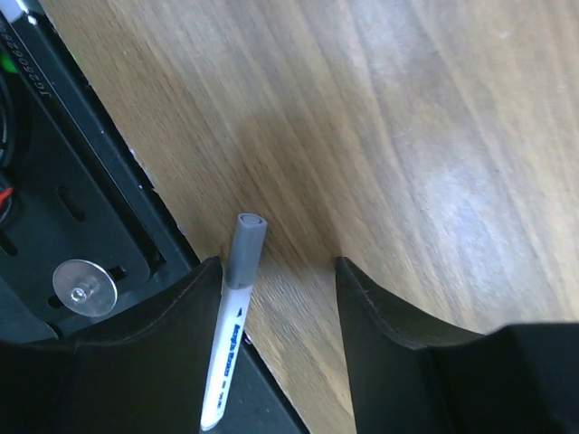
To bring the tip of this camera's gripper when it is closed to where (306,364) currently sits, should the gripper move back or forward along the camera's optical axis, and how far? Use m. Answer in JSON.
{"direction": "forward", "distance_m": 0.025}

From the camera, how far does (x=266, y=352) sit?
0.17 meters

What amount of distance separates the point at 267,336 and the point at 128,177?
0.314ft

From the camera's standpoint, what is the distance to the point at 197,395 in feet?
0.36

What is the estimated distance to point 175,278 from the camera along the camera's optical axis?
6.39 inches

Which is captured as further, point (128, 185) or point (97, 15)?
point (128, 185)

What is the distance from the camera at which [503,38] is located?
11.8 centimetres

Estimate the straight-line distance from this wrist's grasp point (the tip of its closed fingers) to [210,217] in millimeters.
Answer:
35

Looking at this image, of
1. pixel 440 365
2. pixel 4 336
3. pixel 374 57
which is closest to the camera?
pixel 440 365

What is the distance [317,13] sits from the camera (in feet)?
0.39

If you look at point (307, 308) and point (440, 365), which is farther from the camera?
point (307, 308)

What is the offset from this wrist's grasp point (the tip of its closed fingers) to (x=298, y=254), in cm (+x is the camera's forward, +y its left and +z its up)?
(0.4, -0.9, 0.4)

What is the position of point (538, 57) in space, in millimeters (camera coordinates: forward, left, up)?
(119, -84, 55)

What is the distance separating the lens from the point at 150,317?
8.6cm

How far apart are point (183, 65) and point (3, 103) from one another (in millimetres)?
67

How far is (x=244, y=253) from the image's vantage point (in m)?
0.14

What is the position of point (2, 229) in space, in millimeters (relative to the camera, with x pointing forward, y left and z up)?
(154, 127, -5)

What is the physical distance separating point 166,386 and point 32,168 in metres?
0.11

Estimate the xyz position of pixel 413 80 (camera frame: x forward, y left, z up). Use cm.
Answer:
(12.5, -4.3, 4.9)

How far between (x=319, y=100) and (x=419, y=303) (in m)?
0.10

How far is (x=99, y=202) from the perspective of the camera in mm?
146

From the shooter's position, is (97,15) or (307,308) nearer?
(97,15)

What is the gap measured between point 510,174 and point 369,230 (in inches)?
2.23

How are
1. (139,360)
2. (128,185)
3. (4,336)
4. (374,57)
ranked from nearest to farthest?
(139,360) < (374,57) < (128,185) < (4,336)

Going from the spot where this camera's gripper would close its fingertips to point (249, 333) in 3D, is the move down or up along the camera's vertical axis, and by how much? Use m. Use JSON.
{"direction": "down", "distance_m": 0.035}

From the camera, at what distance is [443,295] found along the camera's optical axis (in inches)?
6.06

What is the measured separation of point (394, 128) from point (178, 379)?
4.28 inches
